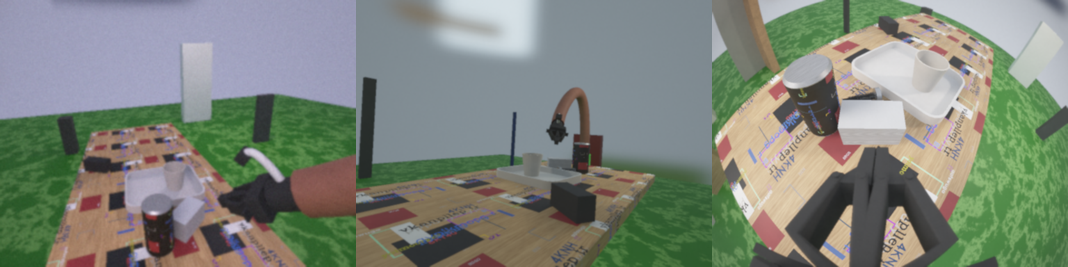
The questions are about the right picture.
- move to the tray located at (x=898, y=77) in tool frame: Right: 3.1 centimeters / up: 2.9 centimeters / forward: 26.1 centimeters
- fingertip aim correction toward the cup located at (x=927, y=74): Right: 8.3 centimeters / up: 4.7 centimeters
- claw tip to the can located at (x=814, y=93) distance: 10.5 centimeters
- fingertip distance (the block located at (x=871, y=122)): 9.4 centimeters
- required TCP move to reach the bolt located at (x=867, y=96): Left: 3.0 centimeters / up: 0.5 centimeters / forward: 17.6 centimeters
